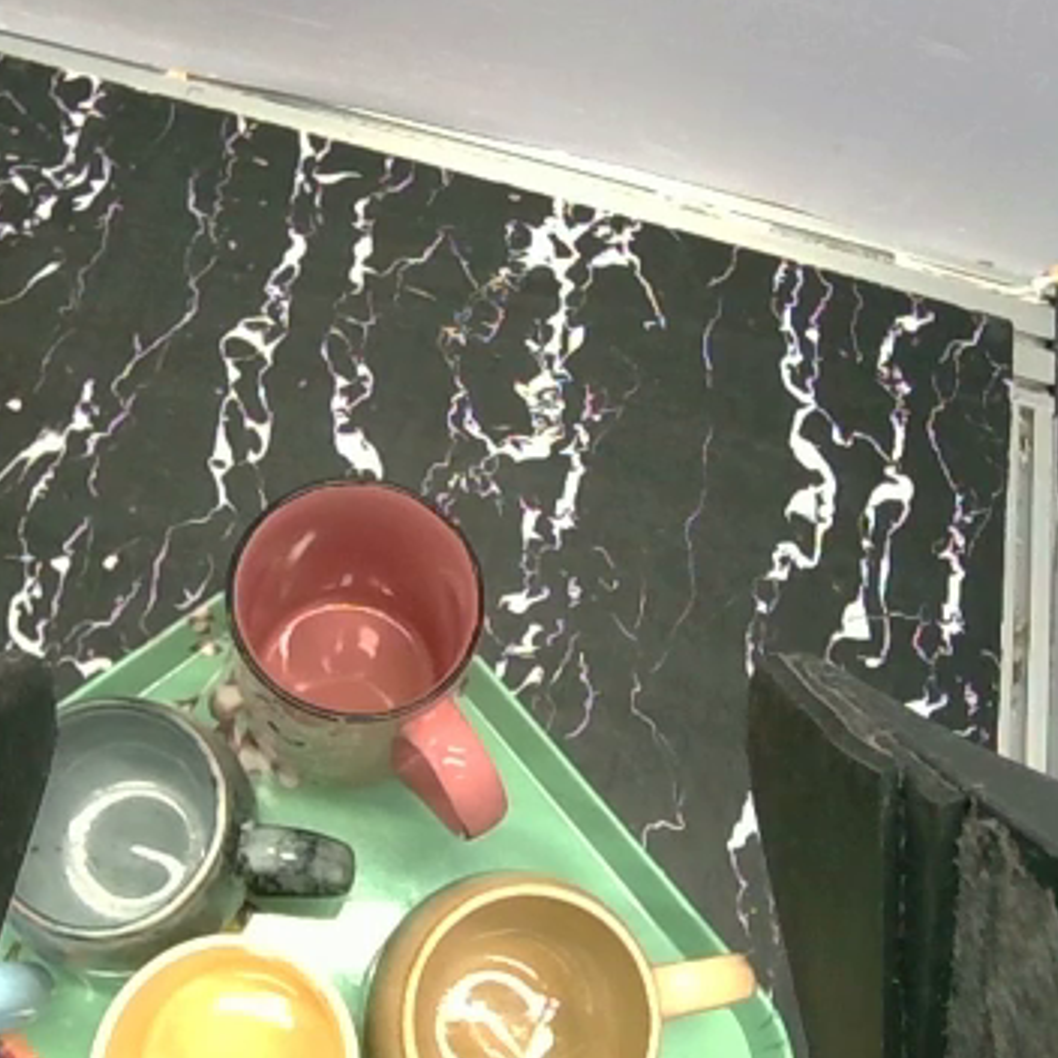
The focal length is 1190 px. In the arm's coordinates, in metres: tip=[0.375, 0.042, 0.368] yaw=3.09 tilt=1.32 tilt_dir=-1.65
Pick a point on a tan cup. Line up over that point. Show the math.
Tan cup: at (515, 1008)
Spot straight below the gripper: (337, 956)
Gap right in the picture ≈ 0.065 m
Gap up in the picture ≈ -0.022 m
Picture right, in the arm's axes = (cos(yaw), sin(yaw)) = (cos(3.09), sin(3.09)) = (-0.999, 0.052)
Picture up, in the arm's axes = (-sin(yaw), cos(yaw)) = (-0.052, -0.999)
Move = gap right × picture right + gap up × picture up = 0.065 × (-0.999, 0.052) + (-0.022) × (-0.052, -0.999) = (-0.064, 0.025) m
Goal = tip + move = (0.375, 0.042) + (-0.064, 0.025) = (0.311, 0.067) m
Distance to move = √((-0.064)² + 0.025²) = 0.069 m
Lined up before the move (within 0.02 m)? 0.069 ≥ 0.02, so no
